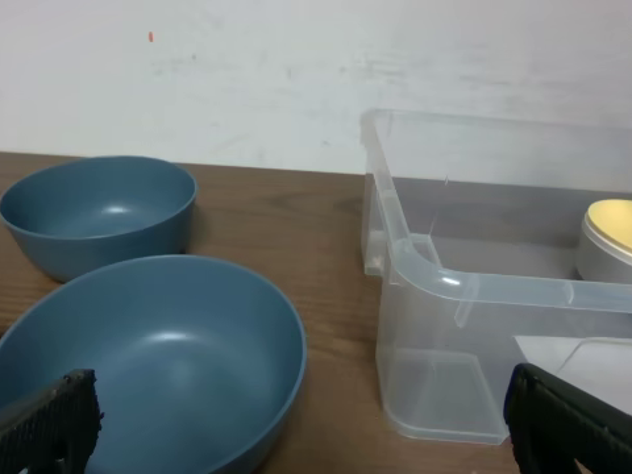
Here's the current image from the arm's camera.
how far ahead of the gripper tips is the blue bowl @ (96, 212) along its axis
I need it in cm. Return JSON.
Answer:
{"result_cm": 35.4}
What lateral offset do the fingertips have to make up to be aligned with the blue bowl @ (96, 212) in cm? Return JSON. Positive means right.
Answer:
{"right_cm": -21.4}
